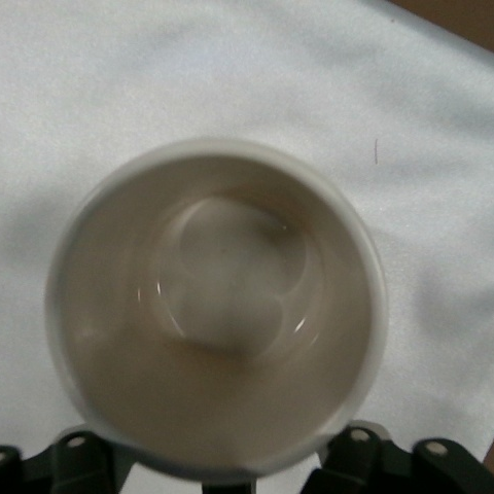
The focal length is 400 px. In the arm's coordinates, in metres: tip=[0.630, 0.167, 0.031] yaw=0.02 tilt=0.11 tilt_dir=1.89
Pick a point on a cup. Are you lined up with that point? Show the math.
Cup: pixel (215, 297)
Going straight down, the gripper lands at: (229, 393)
Error right in the picture ≈ -0.007 m
Error up in the picture ≈ 0.037 m
Picture right, in the arm's axes = (cos(yaw), sin(yaw)) = (cos(0.02), sin(0.02)) = (1.000, 0.020)
Picture up, in the arm's axes = (-sin(yaw), cos(yaw)) = (-0.020, 1.000)
Move = error right · picture right + error up · picture up = -0.007 · (1.000, 0.020) + 0.037 · (-0.020, 1.000) = (-0.008, 0.037) m
Target = tip + move = (0.630, 0.167) + (-0.008, 0.037) = (0.622, 0.204) m
Distance to move = √((-0.008)² + 0.037²) = 0.038 m
Lined up (within 0.02 m)? 0.038 ≥ 0.02, so no
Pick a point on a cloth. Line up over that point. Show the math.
Cloth: pixel (451, 144)
Going straight down, the gripper lands at: (229, 393)
Error right in the picture ≈ 0.103 m
Error up in the picture ≈ 0.107 m
Picture right, in the arm's axes = (cos(yaw), sin(yaw)) = (cos(0.02), sin(0.02)) = (1.000, 0.020)
Picture up, in the arm's axes = (-sin(yaw), cos(yaw)) = (-0.020, 1.000)
Move = error right · picture right + error up · picture up = 0.103 · (1.000, 0.020) + 0.107 · (-0.020, 1.000) = (0.101, 0.109) m
Target = tip + move = (0.630, 0.167) + (0.101, 0.109) = (0.731, 0.276) m
Distance to move = √(0.101² + 0.109²) = 0.149 m
Lined up before moving (within 0.02 m)? 0.149 ≥ 0.02, so no
